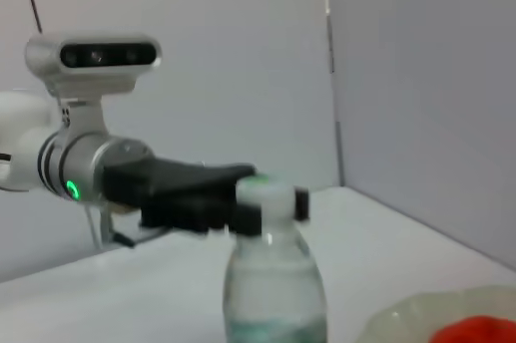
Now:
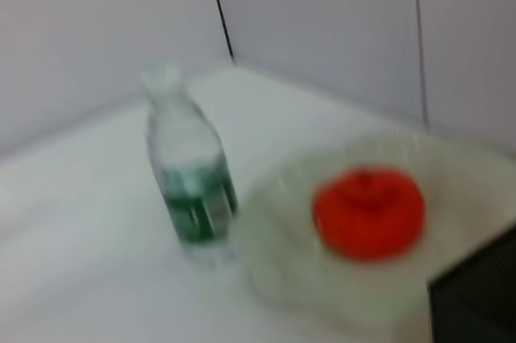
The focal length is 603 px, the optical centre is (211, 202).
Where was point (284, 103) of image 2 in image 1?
[394, 237]
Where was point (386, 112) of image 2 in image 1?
[503, 263]
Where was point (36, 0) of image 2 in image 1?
[174, 113]
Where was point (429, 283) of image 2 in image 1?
out of view
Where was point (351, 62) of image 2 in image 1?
[470, 209]
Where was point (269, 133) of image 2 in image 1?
[378, 264]
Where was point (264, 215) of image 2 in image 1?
out of view
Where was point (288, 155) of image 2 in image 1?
[398, 290]
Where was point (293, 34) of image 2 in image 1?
[411, 174]
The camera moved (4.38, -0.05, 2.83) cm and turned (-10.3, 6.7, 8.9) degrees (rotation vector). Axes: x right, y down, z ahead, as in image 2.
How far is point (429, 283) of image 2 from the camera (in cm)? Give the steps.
Match in image 1: out of view, so can't triangulate
Depth: about 29.6 cm
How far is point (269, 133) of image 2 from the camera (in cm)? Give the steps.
Match in image 1: (378, 264)
Lens distortion: small
Corrected for the turn = (378, 264) rotated by (10.3, -6.7, -8.9) degrees = (303, 135)
Shift in x = 303 - 269 = 34 px
Pixels from centre = 303 - 211 = 92 px
Depth = (focal length * move right - pixels from centre * move ahead) / shift = (603 * 4.38 - 92 * 2.83) / 34 = (2641.14 - 260.36) / 34 = 2380.78 / 34 = 70.0 cm
